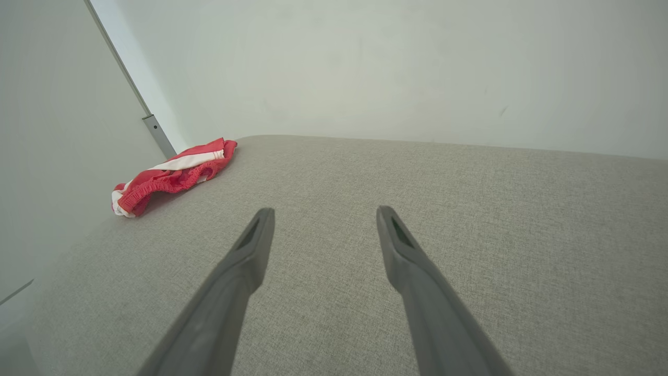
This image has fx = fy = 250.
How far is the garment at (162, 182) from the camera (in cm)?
40.7
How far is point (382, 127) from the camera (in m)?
0.582
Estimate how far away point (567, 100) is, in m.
0.390
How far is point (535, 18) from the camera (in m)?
0.358
